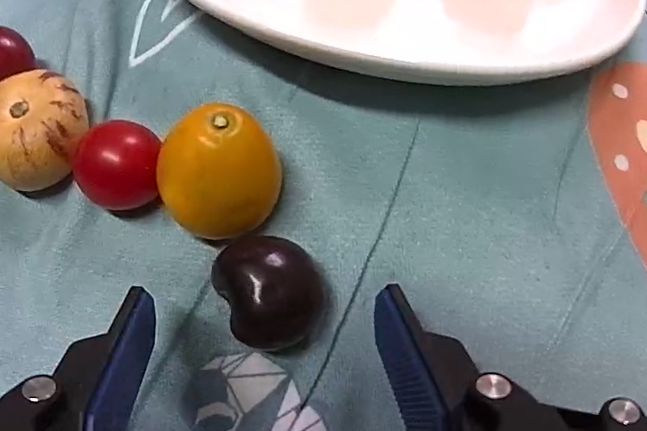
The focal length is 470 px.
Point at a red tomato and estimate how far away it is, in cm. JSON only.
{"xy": [117, 155], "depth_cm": 14.0}
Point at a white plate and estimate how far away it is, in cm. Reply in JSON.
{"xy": [428, 23], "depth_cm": 17.8}
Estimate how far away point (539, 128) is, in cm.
15.4
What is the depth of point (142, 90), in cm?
18.1
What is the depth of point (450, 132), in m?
0.156
